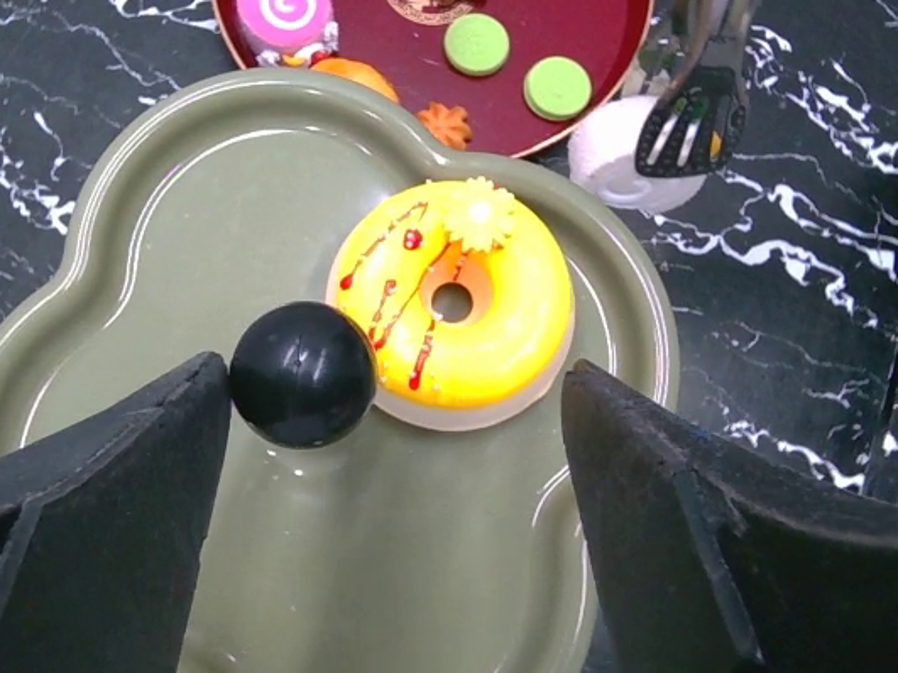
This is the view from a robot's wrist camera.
the black knob at pixel (300, 366)_width: 27mm
the black knob at pixel (300, 366) to the yellow doughnut at pixel (469, 367) straight line: 61mm
the yellow doughnut at pixel (469, 367) vs the black knob at pixel (300, 366) closest: the black knob
